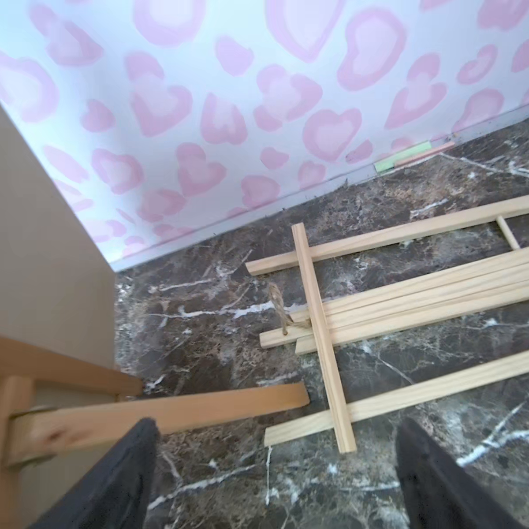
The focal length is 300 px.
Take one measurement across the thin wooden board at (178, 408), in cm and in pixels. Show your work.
Real span ≈ 22.8 cm
Opposite edges: (9, 441), (303, 384)
Span in pixels = √((303 - 9)² + (441 - 384)²) = 299 px
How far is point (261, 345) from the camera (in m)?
0.347
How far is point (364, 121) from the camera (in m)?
0.366
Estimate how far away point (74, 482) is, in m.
0.193
